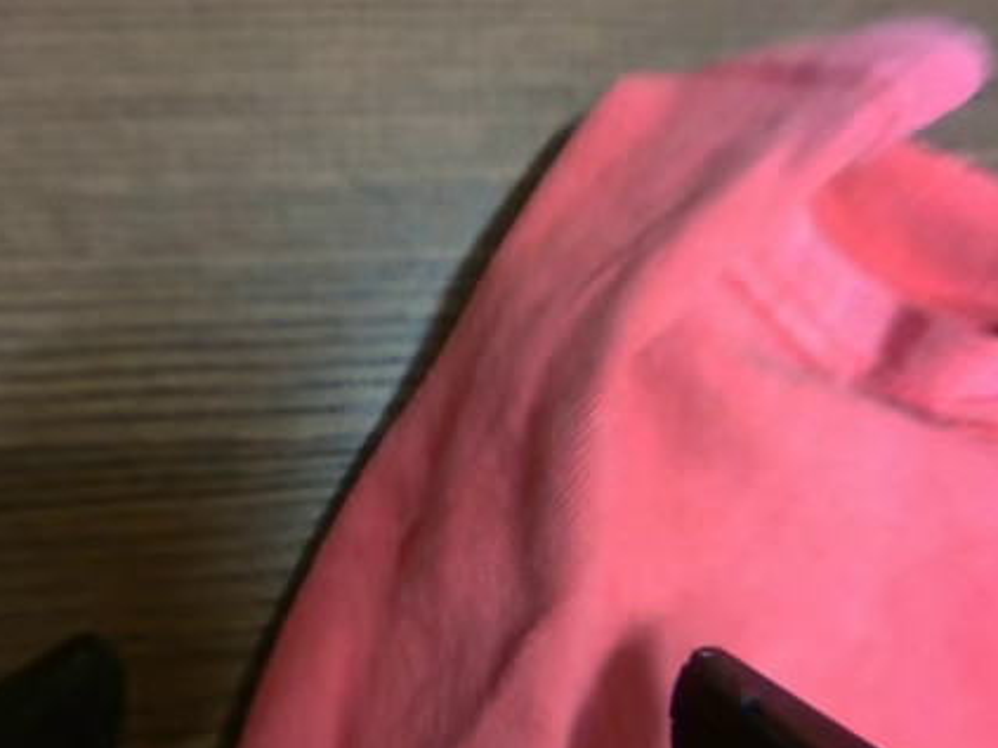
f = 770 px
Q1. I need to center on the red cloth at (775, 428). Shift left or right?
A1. right

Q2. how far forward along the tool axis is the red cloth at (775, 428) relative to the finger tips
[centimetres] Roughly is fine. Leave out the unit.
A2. 3

